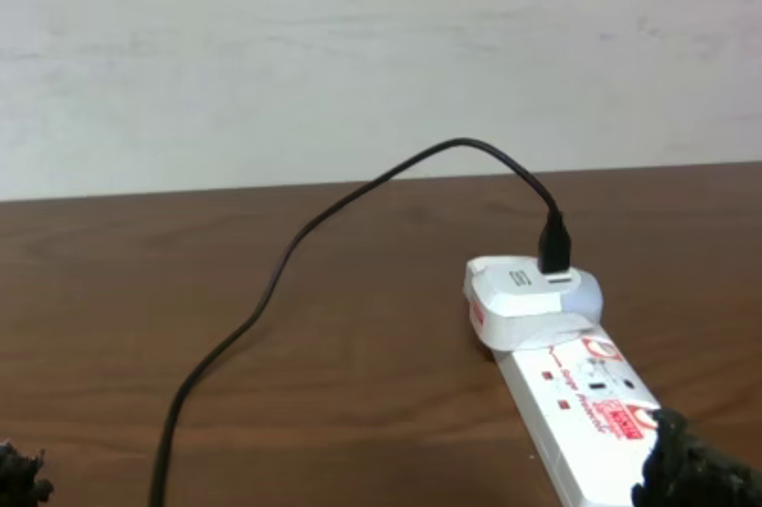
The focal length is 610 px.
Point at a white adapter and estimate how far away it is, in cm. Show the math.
Location: (581, 394)
Edges: (523, 414), (627, 361)
Size in pixels = sqrt((627 - 523)**2 + (414 - 361)**2) = 117 px
Actual size ~ 6.5 cm
Depth = focal length * actual size / size in pixels = 610 * 6.5 / 117 = 33.9 cm
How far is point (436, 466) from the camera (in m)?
0.31
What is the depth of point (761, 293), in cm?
41.8
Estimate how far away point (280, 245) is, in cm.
51.4
